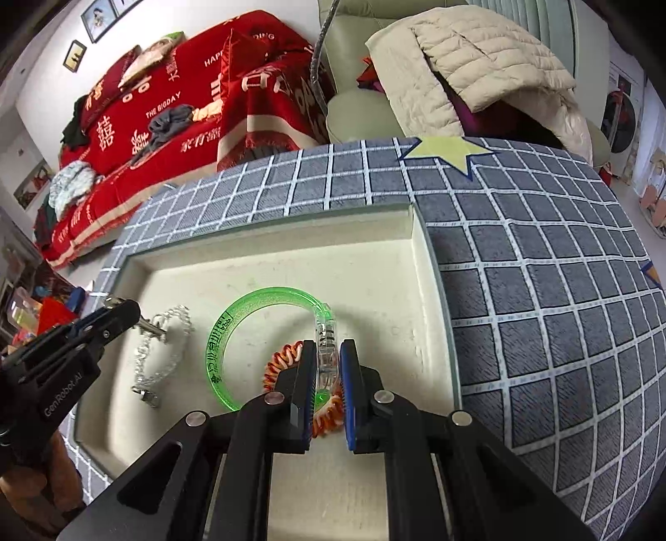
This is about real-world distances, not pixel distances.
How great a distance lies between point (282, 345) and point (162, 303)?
0.137 m

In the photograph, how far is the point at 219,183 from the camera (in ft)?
1.008

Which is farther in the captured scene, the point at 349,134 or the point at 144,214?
the point at 349,134

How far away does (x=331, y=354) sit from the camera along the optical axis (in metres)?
0.121

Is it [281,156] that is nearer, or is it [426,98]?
[281,156]

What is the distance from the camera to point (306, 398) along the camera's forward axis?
75 mm

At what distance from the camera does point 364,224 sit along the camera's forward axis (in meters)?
0.177

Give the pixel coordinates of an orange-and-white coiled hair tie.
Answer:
(287, 357)

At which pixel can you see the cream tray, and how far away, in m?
(374,291), 0.170 m

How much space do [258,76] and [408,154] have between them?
2.093ft

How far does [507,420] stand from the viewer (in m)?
0.104

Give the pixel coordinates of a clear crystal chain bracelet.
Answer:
(161, 353)

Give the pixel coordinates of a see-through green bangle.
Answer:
[229, 326]

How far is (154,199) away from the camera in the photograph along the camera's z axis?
1.160 feet

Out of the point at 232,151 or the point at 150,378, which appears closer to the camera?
the point at 150,378

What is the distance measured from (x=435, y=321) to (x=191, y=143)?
1.050 m

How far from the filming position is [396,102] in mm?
423

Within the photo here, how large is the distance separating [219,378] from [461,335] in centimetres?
14.7

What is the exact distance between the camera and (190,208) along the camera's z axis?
29.6 cm

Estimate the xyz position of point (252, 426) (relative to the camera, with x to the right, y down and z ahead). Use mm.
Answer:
(-20, 39, 60)

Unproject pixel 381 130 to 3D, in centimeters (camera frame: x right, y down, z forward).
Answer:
(11.0, -30.4, 43.3)
